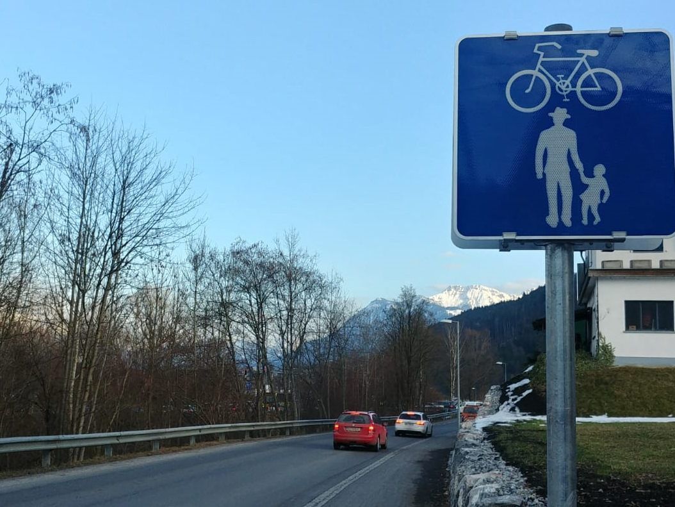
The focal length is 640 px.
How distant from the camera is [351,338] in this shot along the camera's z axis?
73812mm

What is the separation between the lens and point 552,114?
294 centimetres

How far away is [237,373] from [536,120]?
40.9m

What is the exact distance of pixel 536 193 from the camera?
2.89 meters

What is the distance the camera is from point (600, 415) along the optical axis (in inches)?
947

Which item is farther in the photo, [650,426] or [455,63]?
[650,426]

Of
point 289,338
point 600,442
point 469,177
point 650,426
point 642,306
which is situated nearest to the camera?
point 469,177

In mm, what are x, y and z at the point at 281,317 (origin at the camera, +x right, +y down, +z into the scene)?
(-4604, 5262, 52469)

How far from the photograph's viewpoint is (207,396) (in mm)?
38438

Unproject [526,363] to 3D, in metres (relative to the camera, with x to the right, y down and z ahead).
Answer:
(13.91, 8.05, 46.94)

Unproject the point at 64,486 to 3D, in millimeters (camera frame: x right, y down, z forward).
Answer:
(-5170, 4412, 12086)

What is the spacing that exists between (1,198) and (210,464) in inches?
341

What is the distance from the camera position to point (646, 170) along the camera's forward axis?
9.30 feet

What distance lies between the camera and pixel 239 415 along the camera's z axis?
3994cm

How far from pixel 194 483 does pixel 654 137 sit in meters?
12.4

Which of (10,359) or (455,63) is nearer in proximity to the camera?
(455,63)

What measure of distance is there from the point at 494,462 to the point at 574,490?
939 centimetres

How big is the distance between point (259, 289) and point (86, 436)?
34163mm

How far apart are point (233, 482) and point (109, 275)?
11.0m

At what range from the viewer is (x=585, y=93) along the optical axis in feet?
9.62

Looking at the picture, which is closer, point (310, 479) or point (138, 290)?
point (310, 479)

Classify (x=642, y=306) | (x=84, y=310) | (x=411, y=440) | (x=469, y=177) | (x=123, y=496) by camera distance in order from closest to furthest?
(x=469, y=177), (x=123, y=496), (x=84, y=310), (x=642, y=306), (x=411, y=440)

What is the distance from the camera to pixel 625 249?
309 cm
